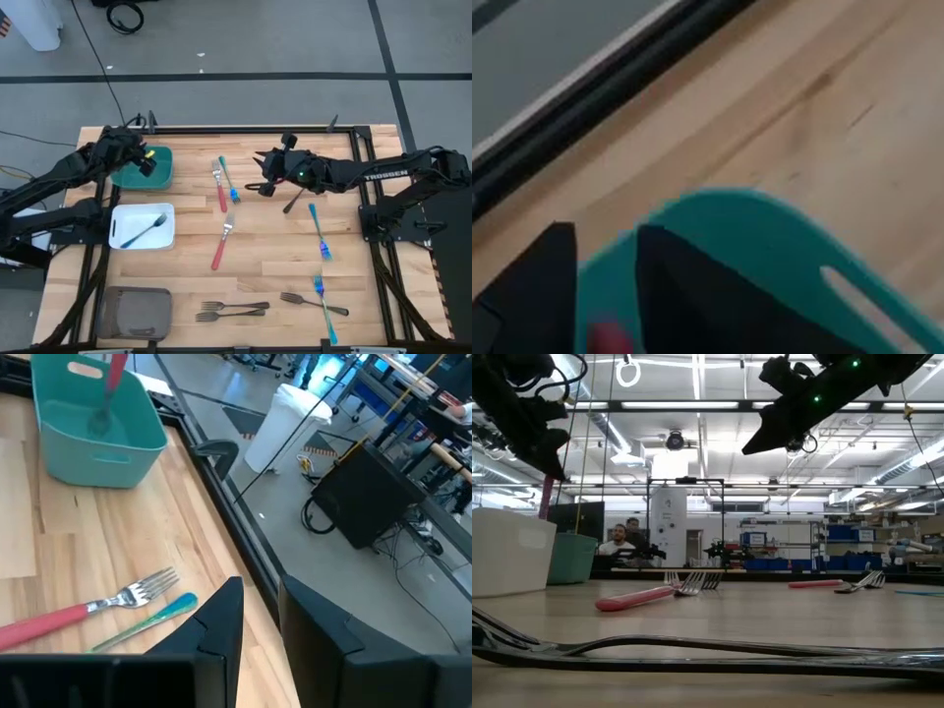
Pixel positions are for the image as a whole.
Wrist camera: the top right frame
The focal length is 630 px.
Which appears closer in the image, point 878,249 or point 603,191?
point 878,249

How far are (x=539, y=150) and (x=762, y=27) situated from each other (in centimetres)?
14.5

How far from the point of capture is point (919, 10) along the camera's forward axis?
36.6 cm

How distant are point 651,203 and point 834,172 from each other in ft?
0.29

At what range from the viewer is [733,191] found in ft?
0.75

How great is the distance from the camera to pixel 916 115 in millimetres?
336

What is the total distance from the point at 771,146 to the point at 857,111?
0.05m

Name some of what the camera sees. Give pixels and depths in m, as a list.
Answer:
- green bin (842, 310): 0.236 m

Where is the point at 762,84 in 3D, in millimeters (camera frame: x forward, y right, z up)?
(352, 27, 50)

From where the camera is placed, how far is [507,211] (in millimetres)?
327

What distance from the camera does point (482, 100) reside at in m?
1.43

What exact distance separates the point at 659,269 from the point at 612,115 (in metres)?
0.27

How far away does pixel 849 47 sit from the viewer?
35.8 centimetres

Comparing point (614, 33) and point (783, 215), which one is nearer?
point (783, 215)

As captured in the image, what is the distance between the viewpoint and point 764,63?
0.36m

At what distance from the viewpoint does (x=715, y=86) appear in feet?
1.16

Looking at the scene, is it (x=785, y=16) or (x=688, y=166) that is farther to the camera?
(x=785, y=16)

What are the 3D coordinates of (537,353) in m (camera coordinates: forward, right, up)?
(0.062, -0.017, -0.018)
